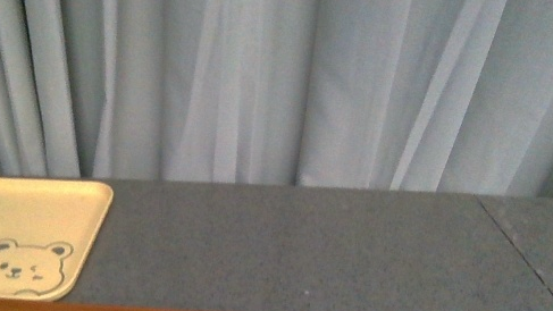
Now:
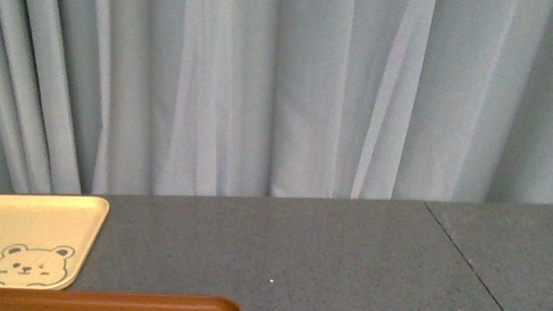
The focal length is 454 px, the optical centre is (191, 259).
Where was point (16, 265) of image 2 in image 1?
[4, 265]
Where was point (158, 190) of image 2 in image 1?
[169, 174]
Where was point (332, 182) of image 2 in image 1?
[370, 169]
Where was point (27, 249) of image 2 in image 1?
[17, 245]
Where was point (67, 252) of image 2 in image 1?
[64, 250]
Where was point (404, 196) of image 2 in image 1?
[452, 189]
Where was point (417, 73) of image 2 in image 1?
[488, 43]
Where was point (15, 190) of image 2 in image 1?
[4, 171]
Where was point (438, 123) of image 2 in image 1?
[504, 104]
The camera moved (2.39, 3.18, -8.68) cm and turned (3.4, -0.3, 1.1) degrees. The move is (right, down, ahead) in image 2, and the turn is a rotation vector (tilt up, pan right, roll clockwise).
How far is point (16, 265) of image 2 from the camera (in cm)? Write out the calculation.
Match in image 1: (4, 265)
Lens distortion: small
Corrected for the turn = (4, 265) rotated by (-3.4, 0.3, -1.1) degrees = (7, 296)
Parallax in y = 296 - 265 = 31 px
Pixels from centre = 296 - 259 = 37 px
Depth = (focal length · move down - pixels from centre · move ahead) / parallax = (454 · 3.18 - 37 · (-8.68)) / 31 = (1443.72 - (-321.16)) / 31 = 1764.88 / 31 = 56.9 cm
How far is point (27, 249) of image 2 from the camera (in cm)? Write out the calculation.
Match in image 1: (17, 245)
Lens distortion: small
Corrected for the turn = (17, 245) rotated by (-3.4, 0.3, -1.1) degrees = (20, 275)
Parallax in y = 275 - 249 = 26 px
Pixels from centre = 275 - 259 = 16 px
Depth = (focal length · move down - pixels from centre · move ahead) / parallax = (454 · 3.18 - 16 · (-8.68)) / 26 = (1443.72 - (-138.88)) / 26 = 1582.6 / 26 = 60.9 cm
